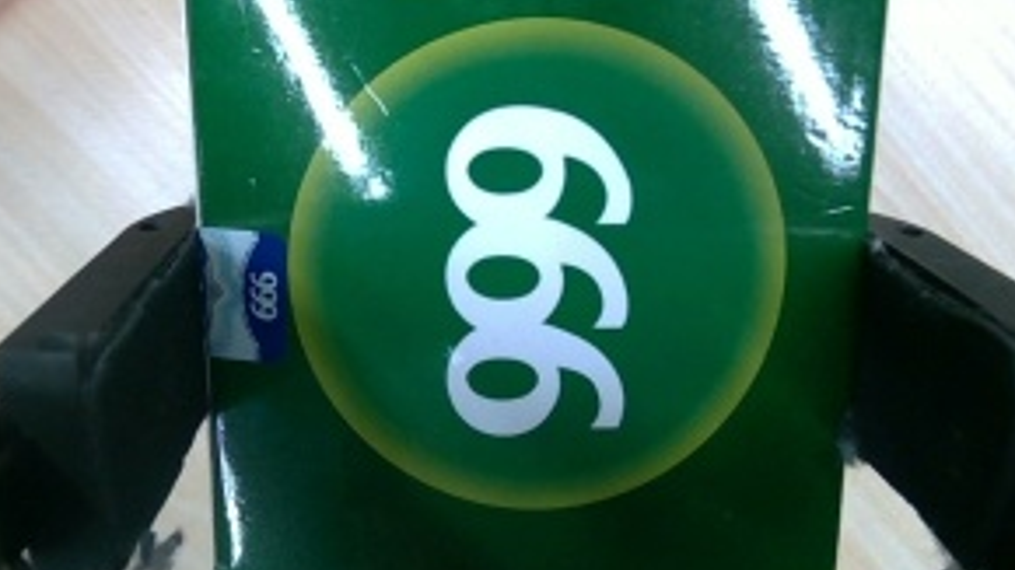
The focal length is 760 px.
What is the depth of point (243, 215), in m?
0.085
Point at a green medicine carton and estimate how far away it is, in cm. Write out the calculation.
Location: (537, 61)
Edge pixels: (209, 236), (863, 240)
Size in pixels = sqrt((863 - 209)^2 + (240 - 236)^2) = 654 px
Physical size ≈ 7.2 cm
Depth = focal length * physical size / size in pixels = 760 * 7.2 / 654 = 8.4 cm
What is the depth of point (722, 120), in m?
0.081
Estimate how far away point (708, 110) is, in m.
0.081
